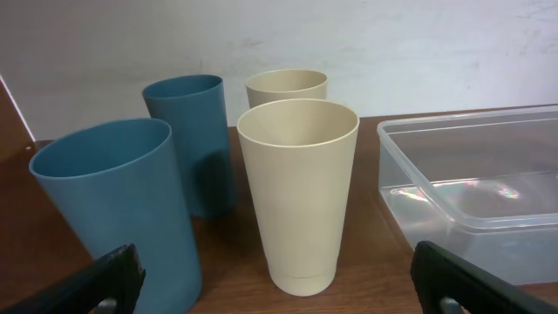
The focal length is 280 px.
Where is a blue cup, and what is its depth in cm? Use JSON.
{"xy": [185, 98], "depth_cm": 28.2}
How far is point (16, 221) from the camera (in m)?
0.395
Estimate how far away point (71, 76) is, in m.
0.567
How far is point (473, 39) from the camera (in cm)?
55.5
